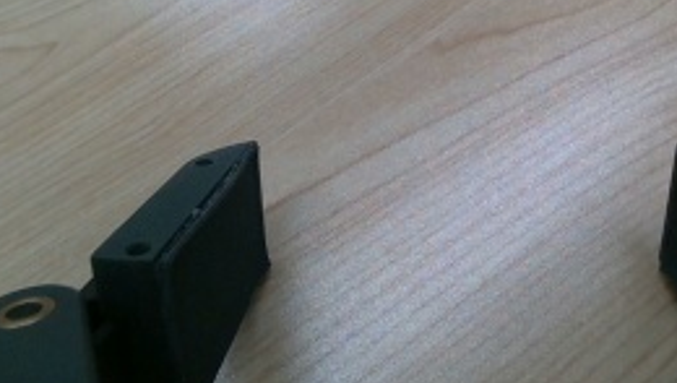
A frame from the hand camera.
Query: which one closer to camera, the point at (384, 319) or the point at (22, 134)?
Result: That would be the point at (384, 319).
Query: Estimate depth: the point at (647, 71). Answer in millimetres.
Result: The depth is 114 mm.
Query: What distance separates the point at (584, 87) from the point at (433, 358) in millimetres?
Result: ~65 mm
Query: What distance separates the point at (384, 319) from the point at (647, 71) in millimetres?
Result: I get 77 mm.
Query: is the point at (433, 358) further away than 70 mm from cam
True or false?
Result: true
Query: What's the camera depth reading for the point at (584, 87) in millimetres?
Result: That's 114 mm.
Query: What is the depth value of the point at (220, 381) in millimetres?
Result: About 100 mm.
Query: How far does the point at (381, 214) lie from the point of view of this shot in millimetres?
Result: Close to 108 mm.
